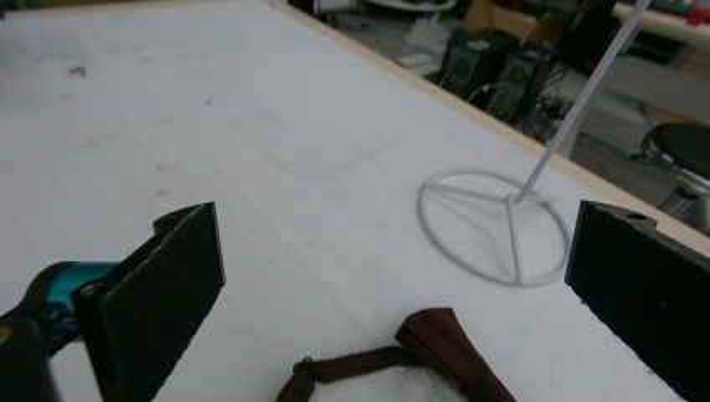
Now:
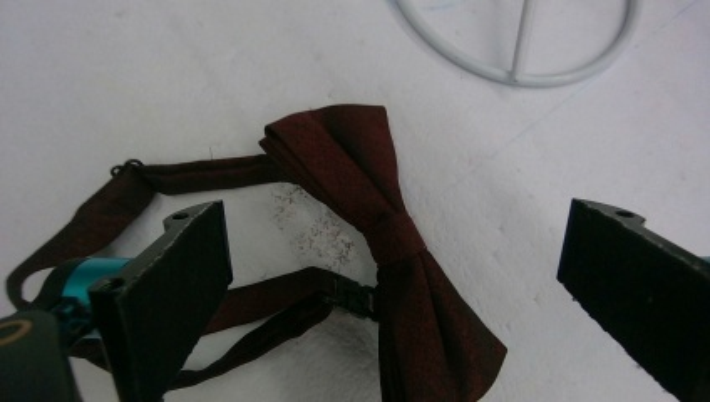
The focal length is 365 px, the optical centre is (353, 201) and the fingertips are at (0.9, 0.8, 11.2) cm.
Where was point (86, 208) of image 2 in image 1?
[283, 395]
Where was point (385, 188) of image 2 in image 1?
[476, 360]
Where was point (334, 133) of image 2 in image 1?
[434, 327]
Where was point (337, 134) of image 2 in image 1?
[436, 328]
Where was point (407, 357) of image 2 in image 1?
out of view
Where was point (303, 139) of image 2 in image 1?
[423, 332]
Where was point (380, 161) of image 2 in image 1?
[466, 343]
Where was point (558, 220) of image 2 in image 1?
[583, 374]
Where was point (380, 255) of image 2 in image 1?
out of view
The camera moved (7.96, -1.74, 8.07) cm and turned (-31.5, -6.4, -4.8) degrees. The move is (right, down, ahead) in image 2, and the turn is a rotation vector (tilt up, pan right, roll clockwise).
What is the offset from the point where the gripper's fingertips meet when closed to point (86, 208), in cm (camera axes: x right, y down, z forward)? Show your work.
Match in image 1: (283, 395)
Lens distortion: small
With the camera's turn undone = (283, 395) rotated by (31.5, 6.4, 4.8) degrees = (325, 174)
Disparity in x = 325 − 86 = 239 px
Pixels from centre = 325 − 353 = -28 px
Depth = (focal length × move right − pixels from centre × move ahead) / disparity = (365 × 7.96 − (-28) × 8.07) / 239 = (2905.4 − (-225.96)) / 239 = 3131.36 / 239 = 13.1 cm
Right of the camera = (x − centre x) × depth / focal length = (86 − 353) × 13.1 / 365 = -9.6 cm
Down from the camera = (y − centre y) × depth / focal length = (208 − 201) × 13.1 / 365 = 0.3 cm
From the fingertips = (right, down, depth) − fingertips = (-9.6, 0.3, 13.1) − (0.9, 0.8, 11.2) = (-10.5, -0.5, 1.9) cm
Between the fingers? no
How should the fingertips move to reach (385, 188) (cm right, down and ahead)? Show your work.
Match in image 1: (476, 360)
Lens distortion: small
With the camera's turn undone = (476, 360) rotated by (31.5, 6.4, 4.8) degrees = (506, 163)
Disparity in x = 506 − 385 = 121 px
Pixels from centre = 506 − 353 = 153 px
Depth = (focal length × move right − pixels from centre × move ahead) / disparity = (365 × 7.96 − 153 × 8.07) / 121 = (2905.4 − 1234.71) / 121 = 1670.69 / 121 = 13.8 cm
Right of the camera = (x − centre x) × depth / focal length = (385 − 353) × 13.8 / 365 = 1.2 cm
Down from the camera = (y − centre y) × depth / focal length = (188 − 201) × 13.8 / 365 = -0.5 cm
From the fingertips = (right, down, depth) − fingertips = (1.2, -0.5, 13.8) − (0.9, 0.8, 11.2) = (0.3, -1.3, 2.6) cm
Between the fingers? no
